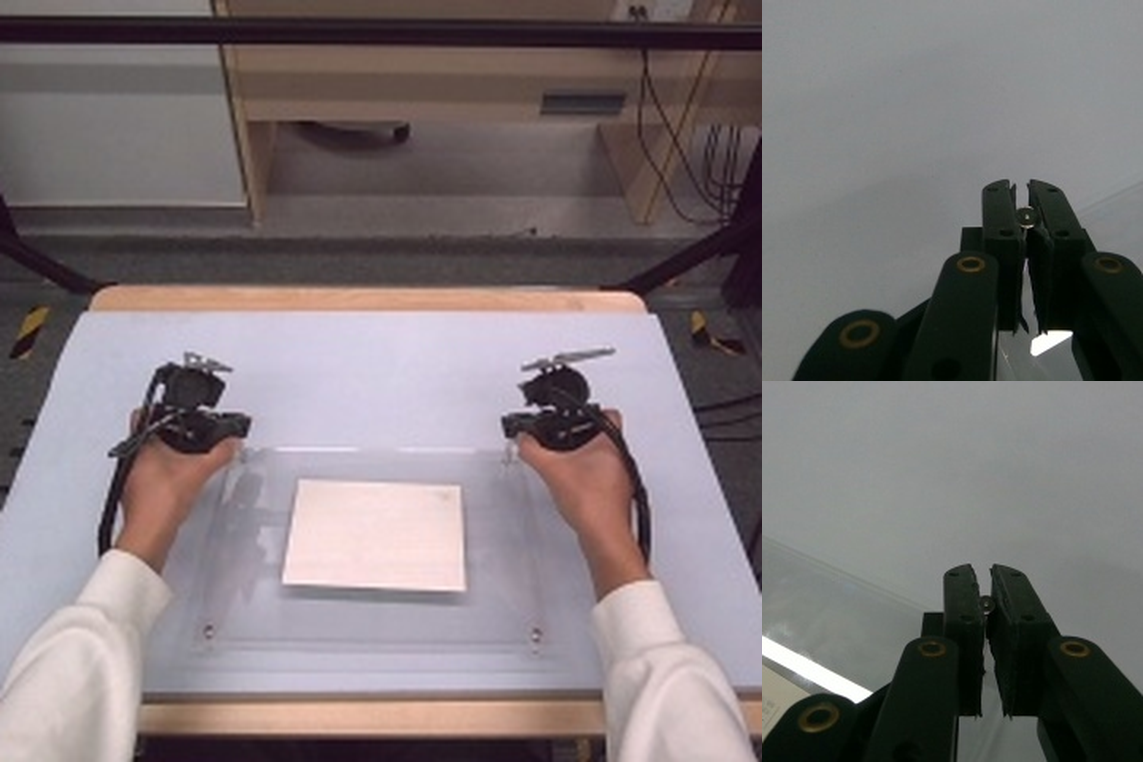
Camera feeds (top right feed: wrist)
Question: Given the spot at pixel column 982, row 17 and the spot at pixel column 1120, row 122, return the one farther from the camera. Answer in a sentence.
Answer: Of the pair the spot at pixel column 982, row 17 and the spot at pixel column 1120, row 122, the one farther out is the spot at pixel column 982, row 17.

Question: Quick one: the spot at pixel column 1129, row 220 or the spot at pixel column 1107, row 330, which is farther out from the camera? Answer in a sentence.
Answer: Of the spot at pixel column 1107, row 330 and the spot at pixel column 1129, row 220, the one with the larger depth is the spot at pixel column 1129, row 220.

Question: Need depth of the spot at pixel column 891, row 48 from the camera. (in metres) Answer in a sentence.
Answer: From the lens, the spot at pixel column 891, row 48 is about 0.195 m away.

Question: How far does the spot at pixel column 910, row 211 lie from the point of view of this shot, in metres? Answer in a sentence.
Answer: Along the camera's viewing axis, the spot at pixel column 910, row 211 is 0.157 m out.

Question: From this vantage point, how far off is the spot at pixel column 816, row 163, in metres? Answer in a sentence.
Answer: The z-distance from the camera to the spot at pixel column 816, row 163 is 0.168 m.

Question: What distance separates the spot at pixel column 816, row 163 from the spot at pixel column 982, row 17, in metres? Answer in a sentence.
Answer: The spot at pixel column 816, row 163 and the spot at pixel column 982, row 17 sit about 0.125 m from each other.

